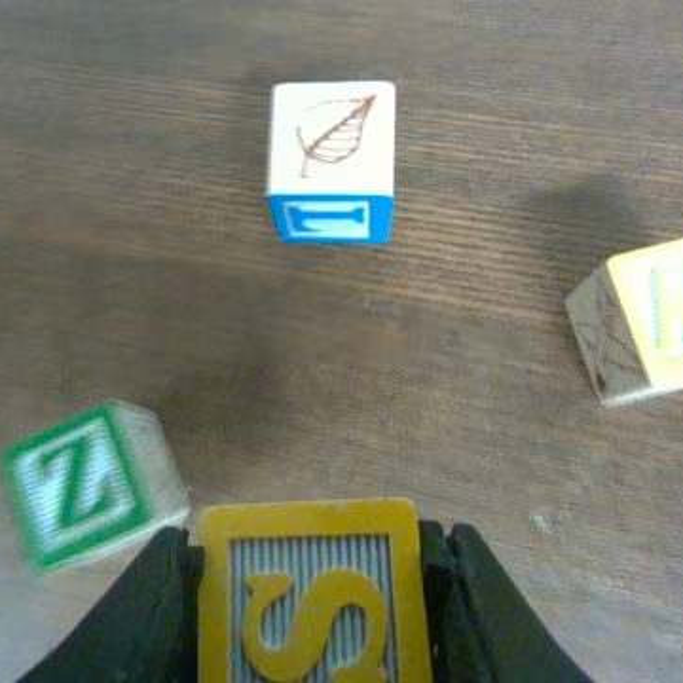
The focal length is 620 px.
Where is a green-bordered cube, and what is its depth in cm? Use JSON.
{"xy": [90, 473], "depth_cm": 14.0}
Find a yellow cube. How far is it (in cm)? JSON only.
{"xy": [676, 313], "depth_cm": 13.3}
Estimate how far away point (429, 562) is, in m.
0.08
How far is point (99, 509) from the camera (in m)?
0.14
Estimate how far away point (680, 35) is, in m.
0.18
